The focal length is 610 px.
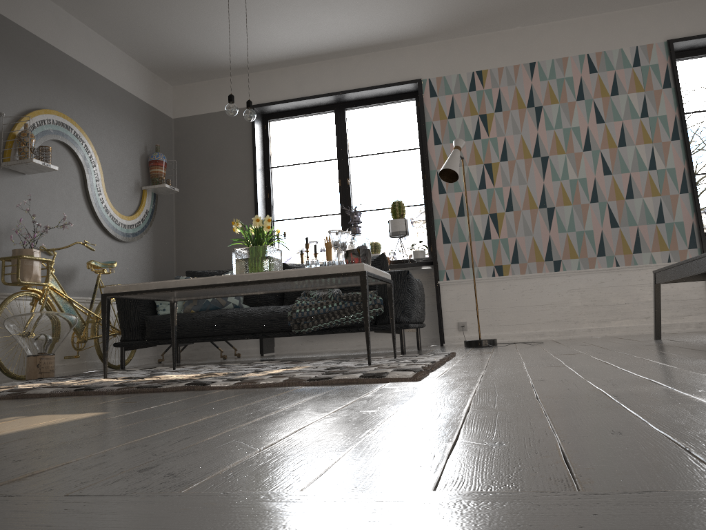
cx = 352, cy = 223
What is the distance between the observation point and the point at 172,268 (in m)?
6.41

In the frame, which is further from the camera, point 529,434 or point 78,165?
point 78,165

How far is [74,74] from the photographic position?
5.20m

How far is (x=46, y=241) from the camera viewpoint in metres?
4.67

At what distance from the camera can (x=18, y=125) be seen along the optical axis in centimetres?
447

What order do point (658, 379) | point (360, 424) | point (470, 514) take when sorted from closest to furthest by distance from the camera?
point (470, 514)
point (360, 424)
point (658, 379)

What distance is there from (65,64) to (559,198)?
14.7 feet

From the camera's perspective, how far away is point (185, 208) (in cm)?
654

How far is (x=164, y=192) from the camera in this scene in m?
6.18

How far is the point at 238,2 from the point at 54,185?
7.03 ft

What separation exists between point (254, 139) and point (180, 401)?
4760 millimetres

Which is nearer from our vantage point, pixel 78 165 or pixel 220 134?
pixel 78 165

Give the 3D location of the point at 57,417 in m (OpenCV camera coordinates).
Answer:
(-0.83, 0.54, 1.71)

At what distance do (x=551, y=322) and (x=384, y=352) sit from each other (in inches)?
66.5

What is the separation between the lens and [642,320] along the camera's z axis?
530 centimetres

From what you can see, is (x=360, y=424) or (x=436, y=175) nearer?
(x=360, y=424)

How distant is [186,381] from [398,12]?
4.09 meters

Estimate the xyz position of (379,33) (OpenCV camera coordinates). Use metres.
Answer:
(0.26, -1.84, 5.90)

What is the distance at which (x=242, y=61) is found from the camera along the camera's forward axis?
630 centimetres

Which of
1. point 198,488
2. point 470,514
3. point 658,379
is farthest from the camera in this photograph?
point 658,379

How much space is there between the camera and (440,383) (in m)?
1.97

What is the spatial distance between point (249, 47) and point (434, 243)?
264 cm

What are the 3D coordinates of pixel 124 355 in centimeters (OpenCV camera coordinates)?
(-173, 100, 462)
